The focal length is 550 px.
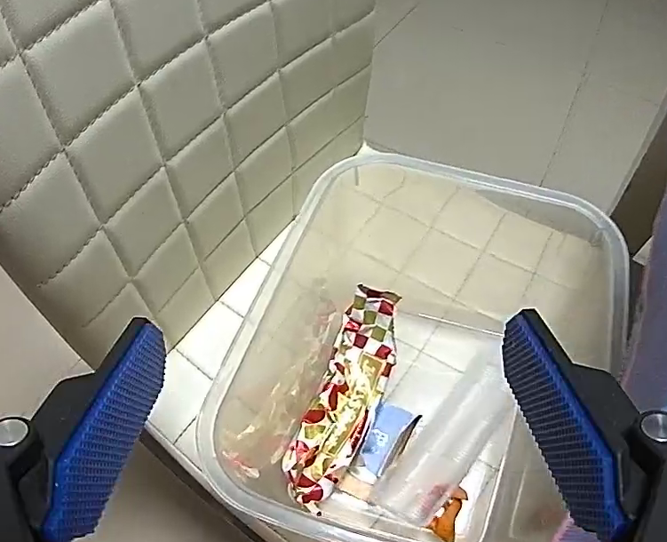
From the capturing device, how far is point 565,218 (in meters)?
0.38

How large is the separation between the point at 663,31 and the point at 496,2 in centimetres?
65.6

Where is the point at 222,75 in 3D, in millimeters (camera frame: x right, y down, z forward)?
(-80, -137, 364)

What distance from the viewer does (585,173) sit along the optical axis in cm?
120.6

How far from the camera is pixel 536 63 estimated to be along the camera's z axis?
1447 mm

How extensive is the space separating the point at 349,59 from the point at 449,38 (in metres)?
1.20

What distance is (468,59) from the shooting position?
1458mm

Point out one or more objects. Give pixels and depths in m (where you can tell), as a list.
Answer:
- clear plastic bin (615,249)
- orange scrap (446,522): 0.397 m
- small blue packet (388,449): 0.423 m
- ribbed clear plastic tray (450,453)
- red-and-gold wrapper (348,391): 0.442 m

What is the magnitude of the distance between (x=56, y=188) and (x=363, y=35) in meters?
0.32

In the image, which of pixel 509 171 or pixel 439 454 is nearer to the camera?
pixel 439 454

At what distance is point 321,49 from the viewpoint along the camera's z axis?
438 millimetres

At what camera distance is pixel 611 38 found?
153.7 centimetres

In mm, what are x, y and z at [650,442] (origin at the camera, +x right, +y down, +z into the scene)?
(49, 29, 72)

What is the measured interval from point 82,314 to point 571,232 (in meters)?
0.36

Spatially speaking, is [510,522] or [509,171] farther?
[509,171]

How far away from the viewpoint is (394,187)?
1.354 feet

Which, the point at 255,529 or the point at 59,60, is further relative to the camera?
the point at 255,529

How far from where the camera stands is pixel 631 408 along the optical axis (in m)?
0.08
